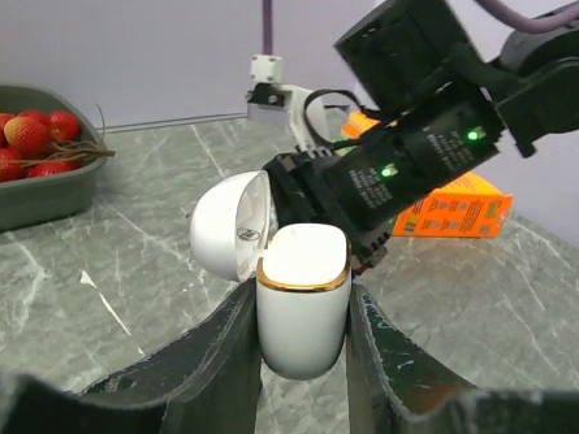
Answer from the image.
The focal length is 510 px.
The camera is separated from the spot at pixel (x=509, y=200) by 0.65 m.
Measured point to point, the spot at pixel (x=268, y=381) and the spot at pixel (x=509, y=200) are 0.42 m apart.
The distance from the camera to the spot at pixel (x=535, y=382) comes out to 0.47 m.
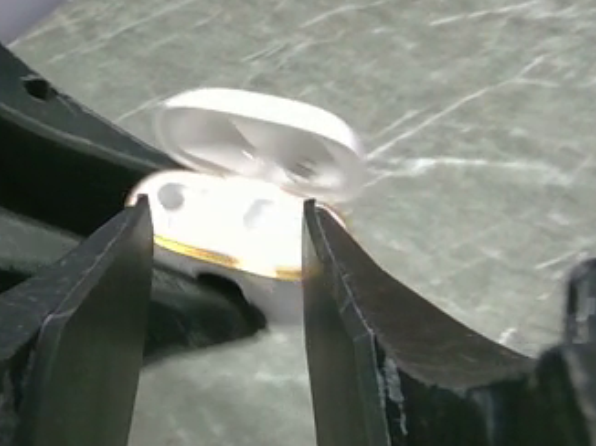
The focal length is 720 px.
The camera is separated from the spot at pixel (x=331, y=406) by 0.11 m.
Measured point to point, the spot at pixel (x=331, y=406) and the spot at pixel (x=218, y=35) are 0.52 m apart.
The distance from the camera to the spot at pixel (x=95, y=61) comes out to 0.61 m.
